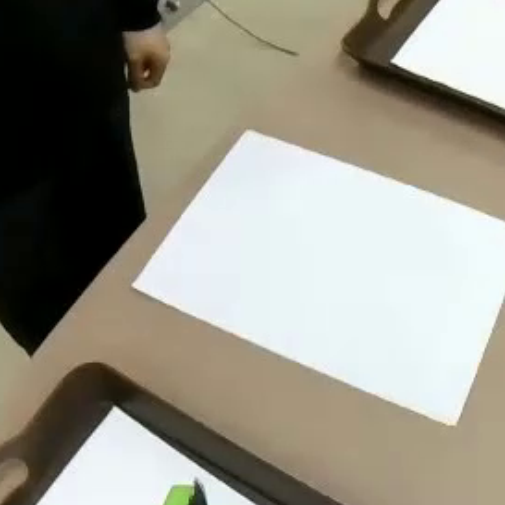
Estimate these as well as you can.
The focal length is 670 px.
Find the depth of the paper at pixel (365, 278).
Roughly 58.4 cm.
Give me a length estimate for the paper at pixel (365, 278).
Roughly 30.1 cm.
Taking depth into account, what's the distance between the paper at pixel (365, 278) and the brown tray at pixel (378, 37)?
Roughly 32.4 cm.
